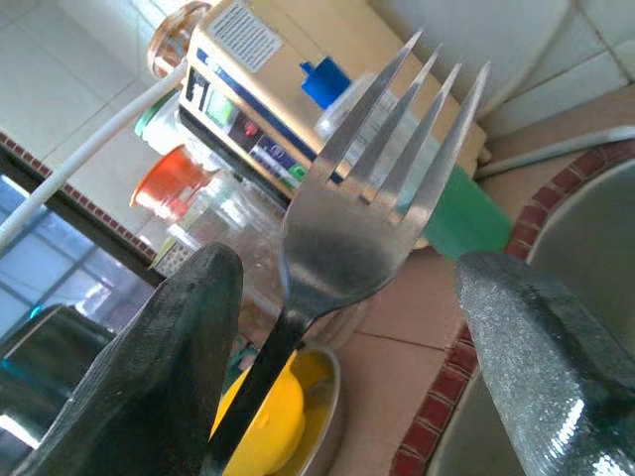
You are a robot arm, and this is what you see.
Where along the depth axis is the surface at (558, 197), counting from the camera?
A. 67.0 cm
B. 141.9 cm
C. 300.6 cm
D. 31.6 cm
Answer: D. 31.6 cm
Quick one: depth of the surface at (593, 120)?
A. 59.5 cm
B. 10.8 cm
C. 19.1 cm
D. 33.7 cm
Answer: D. 33.7 cm
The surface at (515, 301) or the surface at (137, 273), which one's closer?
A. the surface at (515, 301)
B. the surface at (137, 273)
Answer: A. the surface at (515, 301)
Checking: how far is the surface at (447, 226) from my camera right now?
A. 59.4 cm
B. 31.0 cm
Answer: B. 31.0 cm
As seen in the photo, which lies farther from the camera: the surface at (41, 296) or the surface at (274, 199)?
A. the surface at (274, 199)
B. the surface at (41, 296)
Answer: B. the surface at (41, 296)
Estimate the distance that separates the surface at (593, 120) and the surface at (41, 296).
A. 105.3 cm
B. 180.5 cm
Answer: A. 105.3 cm
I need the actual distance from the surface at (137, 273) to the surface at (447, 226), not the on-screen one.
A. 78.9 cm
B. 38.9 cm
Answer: A. 78.9 cm
